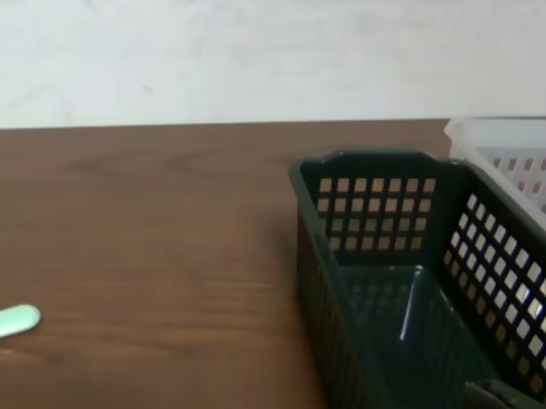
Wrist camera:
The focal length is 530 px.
I need to know which of point (23,314) and point (213,166) is farther from the camera. Reply in plain English.
=> Point (213,166) is the farther one.
Point (436,302) is how far from the camera? A rough figure will do. Reply in plain English.
=> Around 374 mm.
is point (95,362) more distant from the lens than point (319,59)
(yes/no)
=> No.
Work out how far point (95,362) is from point (163,219). A rough figure will do. Reply in plain English.
=> Close to 159 mm.
Point (72,64) is it farther from camera than point (163,219)? (yes/no)
=> Yes.
Q: distance between point (319,59) and point (23,314)? A rough figure will do. Reply in plain English.
=> My estimate is 411 mm.
